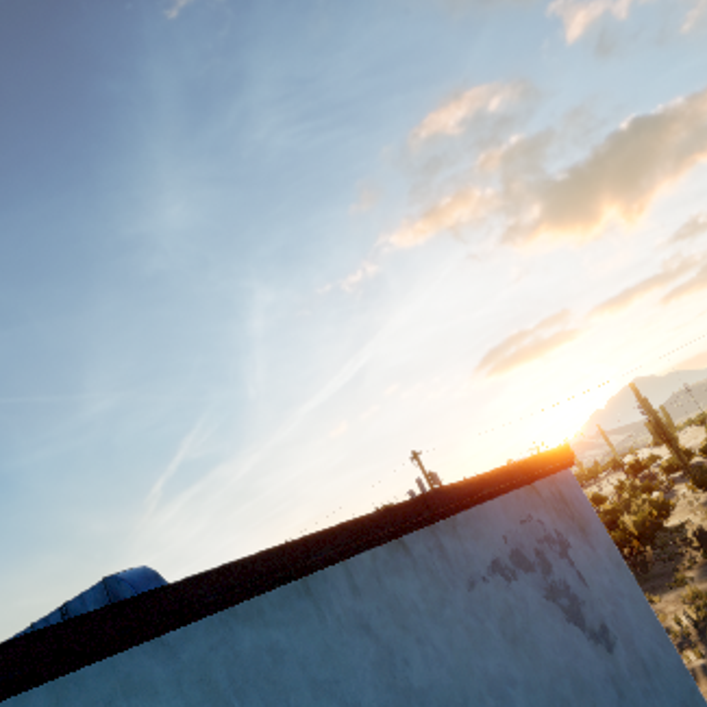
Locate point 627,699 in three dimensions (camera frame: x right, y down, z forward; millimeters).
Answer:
(2448, 3287, 7166)

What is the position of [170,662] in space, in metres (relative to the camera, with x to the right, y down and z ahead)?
(-1.12, 1.86, 4.01)

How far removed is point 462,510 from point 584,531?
216 centimetres

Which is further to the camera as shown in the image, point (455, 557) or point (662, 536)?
point (662, 536)

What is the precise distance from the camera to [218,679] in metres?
4.18

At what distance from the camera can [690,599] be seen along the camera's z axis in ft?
76.7

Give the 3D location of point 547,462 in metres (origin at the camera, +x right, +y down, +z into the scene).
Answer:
(2.04, 1.27, 8.37)

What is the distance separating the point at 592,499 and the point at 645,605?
5963cm

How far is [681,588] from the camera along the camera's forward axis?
999 inches

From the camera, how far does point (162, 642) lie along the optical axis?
403 cm

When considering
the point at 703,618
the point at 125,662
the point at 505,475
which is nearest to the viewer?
the point at 125,662

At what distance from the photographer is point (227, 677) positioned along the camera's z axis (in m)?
4.23

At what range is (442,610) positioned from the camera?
19.6 ft

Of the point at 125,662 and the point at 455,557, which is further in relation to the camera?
the point at 455,557

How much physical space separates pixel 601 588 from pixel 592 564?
0.82 feet

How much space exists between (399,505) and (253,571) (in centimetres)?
180

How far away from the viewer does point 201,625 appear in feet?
14.0

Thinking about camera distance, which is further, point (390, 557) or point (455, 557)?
point (455, 557)

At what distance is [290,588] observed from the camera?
494 centimetres

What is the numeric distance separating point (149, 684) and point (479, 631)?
3198 millimetres

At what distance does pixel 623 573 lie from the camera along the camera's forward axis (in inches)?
331

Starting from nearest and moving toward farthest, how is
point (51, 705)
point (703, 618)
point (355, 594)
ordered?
point (51, 705), point (355, 594), point (703, 618)

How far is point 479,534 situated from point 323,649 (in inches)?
96.4
